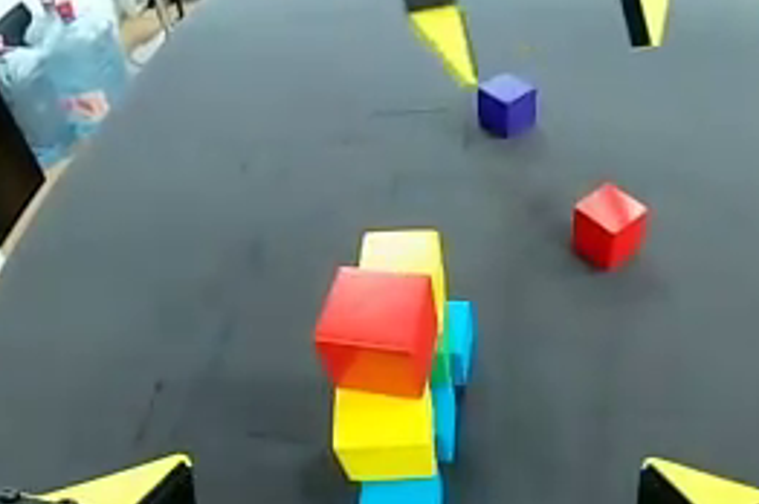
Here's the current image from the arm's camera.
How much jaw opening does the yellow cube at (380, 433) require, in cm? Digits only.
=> 3.1
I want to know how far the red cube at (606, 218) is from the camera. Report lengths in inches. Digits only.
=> 12.6
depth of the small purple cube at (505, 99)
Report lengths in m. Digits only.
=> 0.407
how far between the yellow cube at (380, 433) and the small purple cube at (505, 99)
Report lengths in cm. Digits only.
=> 28.2
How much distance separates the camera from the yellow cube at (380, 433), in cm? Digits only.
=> 18.7
